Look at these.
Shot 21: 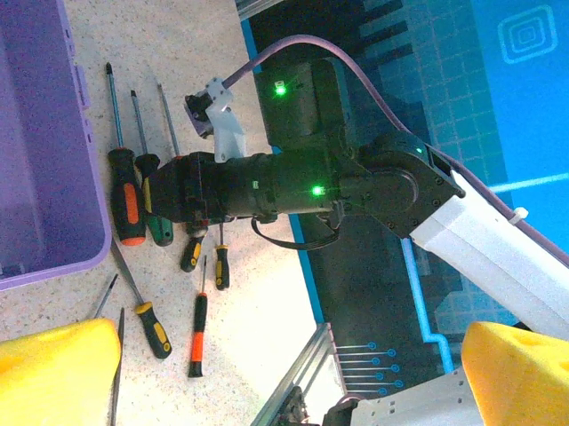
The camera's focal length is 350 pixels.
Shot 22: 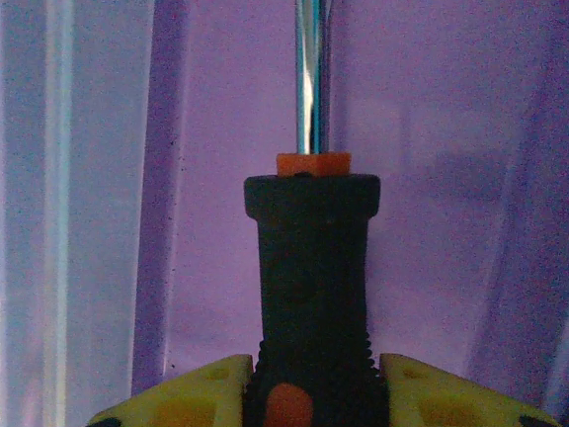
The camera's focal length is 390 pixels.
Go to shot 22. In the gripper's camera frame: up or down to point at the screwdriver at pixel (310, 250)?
up
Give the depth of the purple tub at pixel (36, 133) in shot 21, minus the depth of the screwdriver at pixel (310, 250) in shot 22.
0.204 meters
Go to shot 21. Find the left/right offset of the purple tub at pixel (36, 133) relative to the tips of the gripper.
left 0.199 meters
